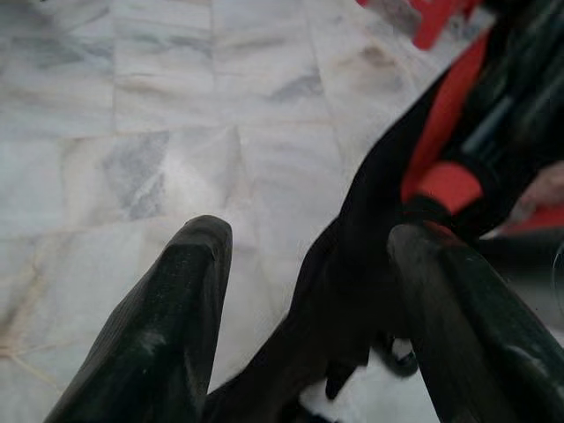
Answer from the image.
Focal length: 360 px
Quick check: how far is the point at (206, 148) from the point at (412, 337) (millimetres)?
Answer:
875 millimetres
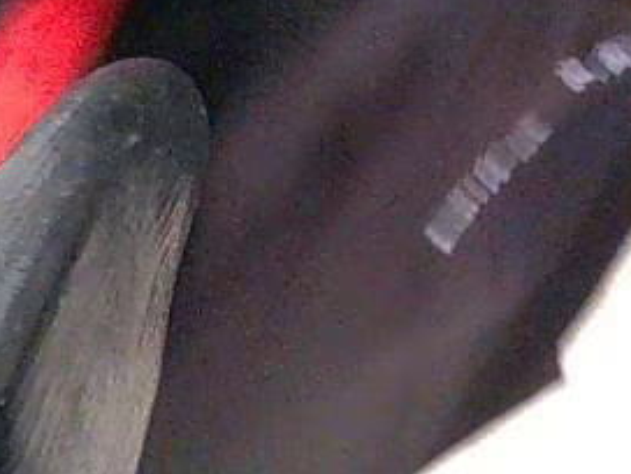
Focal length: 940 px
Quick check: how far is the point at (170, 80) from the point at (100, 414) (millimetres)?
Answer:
32 millimetres
